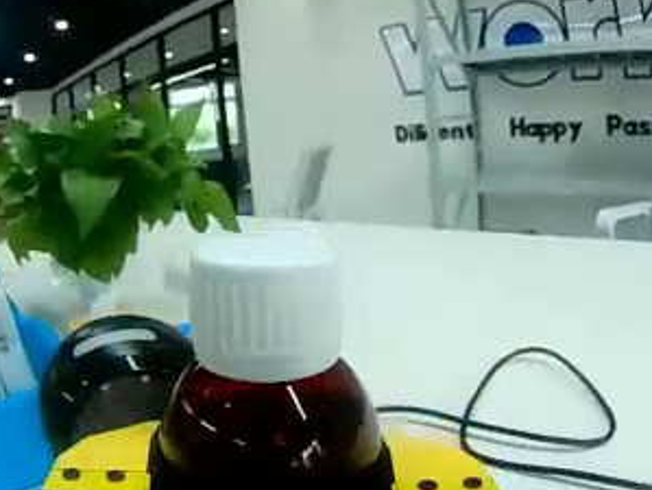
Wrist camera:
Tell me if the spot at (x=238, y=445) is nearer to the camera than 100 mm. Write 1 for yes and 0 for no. 1
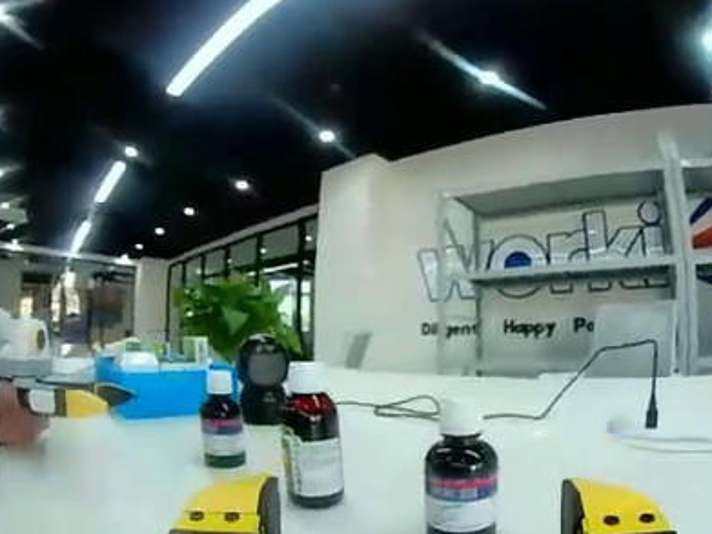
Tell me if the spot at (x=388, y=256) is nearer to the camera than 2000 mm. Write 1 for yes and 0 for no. 0
